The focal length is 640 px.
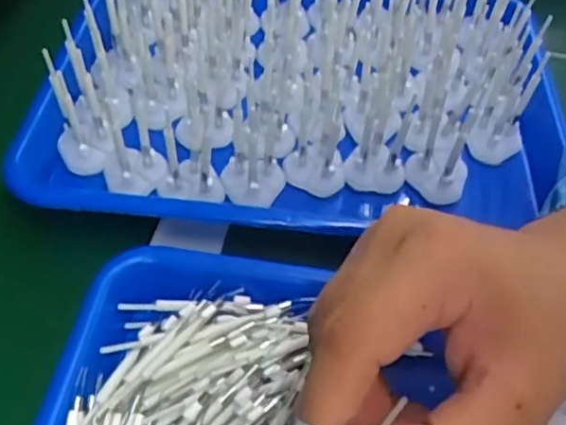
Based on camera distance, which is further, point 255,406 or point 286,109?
point 286,109

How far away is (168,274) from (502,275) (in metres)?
0.17

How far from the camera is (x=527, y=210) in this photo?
408 mm

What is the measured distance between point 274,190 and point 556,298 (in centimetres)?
18.9

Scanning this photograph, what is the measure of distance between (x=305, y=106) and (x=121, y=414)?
225mm

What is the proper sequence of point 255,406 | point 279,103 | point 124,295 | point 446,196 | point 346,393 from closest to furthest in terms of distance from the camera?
point 346,393 → point 255,406 → point 124,295 → point 446,196 → point 279,103

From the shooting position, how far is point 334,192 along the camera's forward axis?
15.21 inches

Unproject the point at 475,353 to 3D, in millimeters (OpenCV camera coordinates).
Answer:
(64, 46, 217)

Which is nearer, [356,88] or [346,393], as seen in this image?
[346,393]

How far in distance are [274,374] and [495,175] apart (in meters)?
0.20

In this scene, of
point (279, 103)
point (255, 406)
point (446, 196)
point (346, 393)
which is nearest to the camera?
point (346, 393)

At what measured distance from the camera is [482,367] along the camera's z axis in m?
0.22

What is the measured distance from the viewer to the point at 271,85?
0.43 m

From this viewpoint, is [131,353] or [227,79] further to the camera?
[227,79]

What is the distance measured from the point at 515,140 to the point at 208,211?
0.675 ft

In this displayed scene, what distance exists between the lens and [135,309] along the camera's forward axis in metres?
0.32

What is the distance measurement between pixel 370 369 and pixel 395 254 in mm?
40

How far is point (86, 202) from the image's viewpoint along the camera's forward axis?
0.34m

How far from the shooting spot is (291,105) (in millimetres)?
423

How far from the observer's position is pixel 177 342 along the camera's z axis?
0.31 metres

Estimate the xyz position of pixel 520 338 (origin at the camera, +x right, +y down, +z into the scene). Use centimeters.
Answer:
(7.8, 4.1, 21.4)

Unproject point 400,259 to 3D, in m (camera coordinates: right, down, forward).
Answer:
(0.038, 0.015, 0.209)

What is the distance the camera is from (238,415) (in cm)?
28.9
